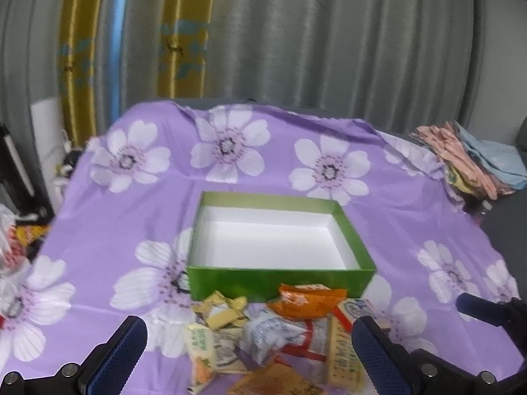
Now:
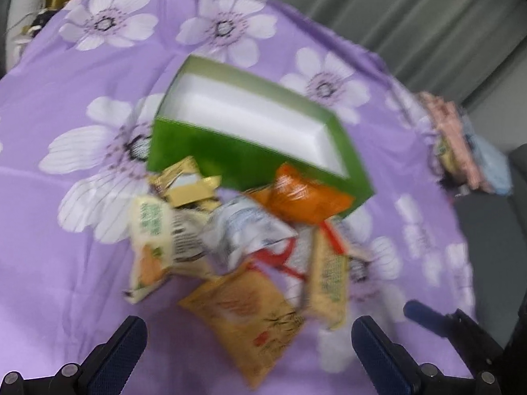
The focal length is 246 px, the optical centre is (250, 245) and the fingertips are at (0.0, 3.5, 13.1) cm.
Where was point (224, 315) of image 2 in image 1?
out of view
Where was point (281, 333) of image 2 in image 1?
out of view
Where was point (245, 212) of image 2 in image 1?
[264, 323]
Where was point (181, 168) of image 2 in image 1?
[213, 300]
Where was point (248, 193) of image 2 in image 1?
[269, 305]
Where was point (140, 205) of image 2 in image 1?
[190, 330]
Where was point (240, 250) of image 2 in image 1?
[266, 350]
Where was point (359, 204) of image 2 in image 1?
[365, 283]
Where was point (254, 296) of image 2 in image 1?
[278, 380]
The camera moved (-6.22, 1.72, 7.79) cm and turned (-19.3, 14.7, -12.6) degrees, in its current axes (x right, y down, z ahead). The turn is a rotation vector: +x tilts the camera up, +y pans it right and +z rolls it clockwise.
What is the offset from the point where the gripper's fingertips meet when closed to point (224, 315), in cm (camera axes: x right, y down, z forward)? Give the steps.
Same point in image 1: out of view, so can't triangulate
Depth by eye: about 17.1 cm
Right of the camera = (x - centre x) * depth / focal length = (224 - 250) * 17.1 / 246 = -1.8 cm
Down from the camera = (y - centre y) * depth / focal length = (315 - 245) * 17.1 / 246 = 4.9 cm
Offset = (right, down, depth) - fingertips = (-1.8, 4.9, 17.1) - (0.0, 3.5, 13.1) = (-1.8, 1.4, 4.0) cm
Would the fingertips close on that exact spot? no
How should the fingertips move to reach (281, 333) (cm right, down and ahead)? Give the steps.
Same point in image 1: out of view, so can't triangulate
Depth by eye: about 18.2 cm
Right of the camera: about 2.5 cm
Down from the camera: about 6.8 cm
Offset = (right, down, depth) - fingertips = (2.5, 6.8, 18.2) - (0.0, 3.5, 13.1) = (2.5, 3.3, 5.1) cm
Would the fingertips close on that exact spot? no
